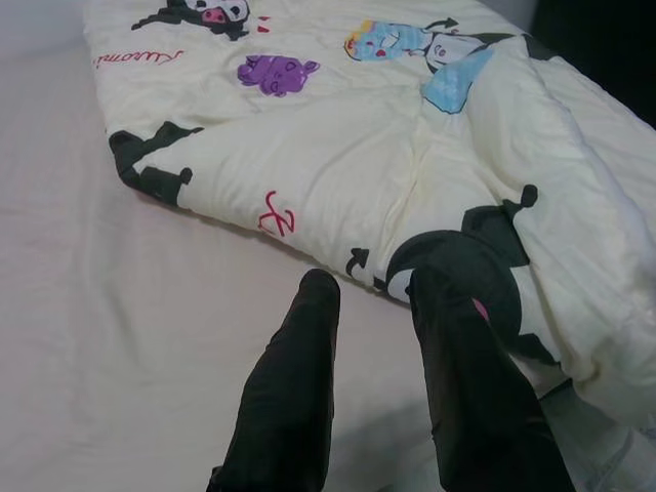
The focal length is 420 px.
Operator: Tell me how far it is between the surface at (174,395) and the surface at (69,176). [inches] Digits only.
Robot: 14.4
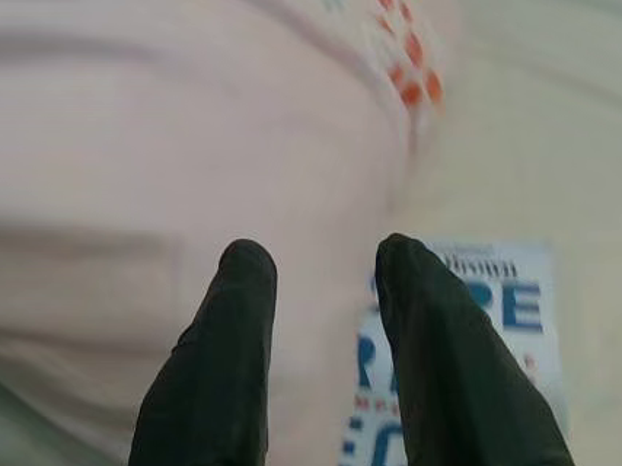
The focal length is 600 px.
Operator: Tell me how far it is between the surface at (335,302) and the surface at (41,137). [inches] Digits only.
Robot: 6.2
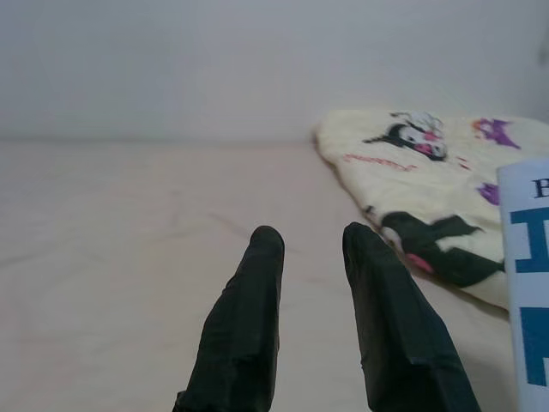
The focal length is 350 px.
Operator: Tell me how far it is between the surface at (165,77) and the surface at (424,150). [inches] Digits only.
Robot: 24.0
